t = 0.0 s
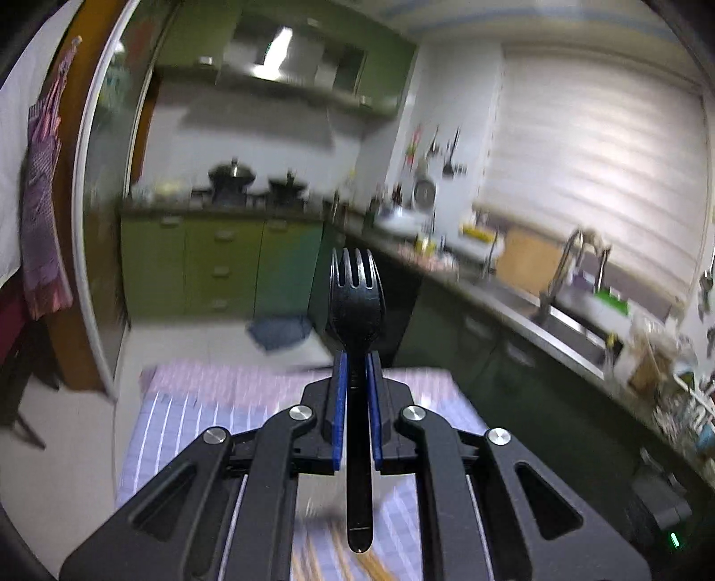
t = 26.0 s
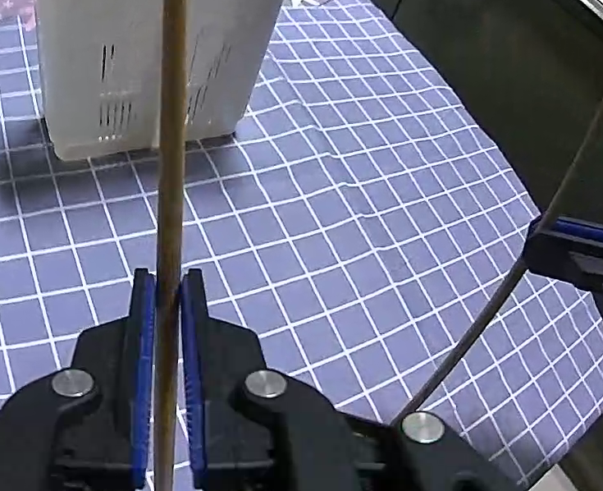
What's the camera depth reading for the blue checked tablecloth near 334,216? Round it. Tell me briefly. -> Close to 0.4 meters.
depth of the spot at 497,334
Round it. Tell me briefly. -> Estimated at 0.3 meters.
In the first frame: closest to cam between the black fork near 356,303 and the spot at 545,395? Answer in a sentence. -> I'd say the black fork near 356,303.
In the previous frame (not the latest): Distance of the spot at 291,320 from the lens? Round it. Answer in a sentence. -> That's 2.0 meters.
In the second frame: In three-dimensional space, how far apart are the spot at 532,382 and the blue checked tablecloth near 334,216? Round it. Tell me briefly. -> Close to 0.2 meters.
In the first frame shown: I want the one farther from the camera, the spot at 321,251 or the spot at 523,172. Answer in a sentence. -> The spot at 321,251 is the more distant one.
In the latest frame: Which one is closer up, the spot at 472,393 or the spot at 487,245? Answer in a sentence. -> The nearer one is the spot at 472,393.
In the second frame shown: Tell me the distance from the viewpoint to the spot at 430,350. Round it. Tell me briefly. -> About 0.3 meters.
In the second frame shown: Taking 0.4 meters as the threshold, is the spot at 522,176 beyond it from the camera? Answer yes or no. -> yes
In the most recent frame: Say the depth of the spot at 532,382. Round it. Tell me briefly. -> Approximately 0.3 meters.
